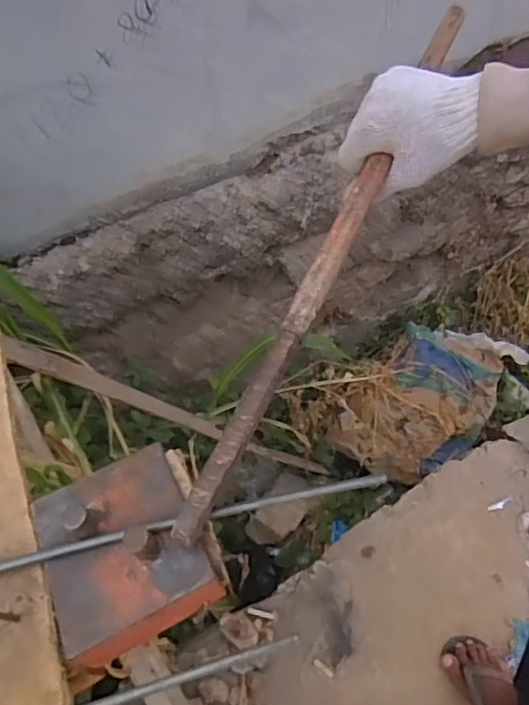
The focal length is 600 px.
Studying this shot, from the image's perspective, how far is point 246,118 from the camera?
1272mm

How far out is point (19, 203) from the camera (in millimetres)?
1166

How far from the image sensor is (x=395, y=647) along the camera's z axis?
123.8 cm

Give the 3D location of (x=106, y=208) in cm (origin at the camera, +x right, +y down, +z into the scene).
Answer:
(-33.1, -31.3, 128.5)

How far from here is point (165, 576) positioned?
38.3cm

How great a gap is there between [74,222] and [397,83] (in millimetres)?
957

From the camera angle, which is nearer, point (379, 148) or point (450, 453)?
point (379, 148)

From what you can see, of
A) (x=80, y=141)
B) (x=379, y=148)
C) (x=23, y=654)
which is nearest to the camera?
(x=23, y=654)

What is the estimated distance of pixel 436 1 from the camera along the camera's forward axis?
1272 millimetres

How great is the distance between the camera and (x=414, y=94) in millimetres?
464

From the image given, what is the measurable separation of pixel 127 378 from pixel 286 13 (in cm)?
94.7

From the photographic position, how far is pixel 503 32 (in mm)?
1414

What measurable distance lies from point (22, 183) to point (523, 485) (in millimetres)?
1218

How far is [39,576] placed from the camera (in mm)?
394

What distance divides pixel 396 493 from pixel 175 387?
27.89 inches

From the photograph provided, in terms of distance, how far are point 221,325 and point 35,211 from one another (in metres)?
0.58

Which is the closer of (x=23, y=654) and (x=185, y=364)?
(x=23, y=654)

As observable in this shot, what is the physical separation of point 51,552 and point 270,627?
98.8 cm

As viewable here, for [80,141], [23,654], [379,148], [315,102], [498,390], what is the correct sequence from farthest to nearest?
[498,390] > [315,102] > [80,141] > [379,148] > [23,654]

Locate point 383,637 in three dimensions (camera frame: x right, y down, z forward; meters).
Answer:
(0.242, 0.558, 1.251)

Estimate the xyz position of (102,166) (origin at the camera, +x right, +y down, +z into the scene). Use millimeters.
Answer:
(-318, -376, 1194)

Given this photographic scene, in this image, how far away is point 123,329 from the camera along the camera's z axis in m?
1.47

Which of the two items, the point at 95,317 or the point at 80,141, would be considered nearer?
the point at 80,141
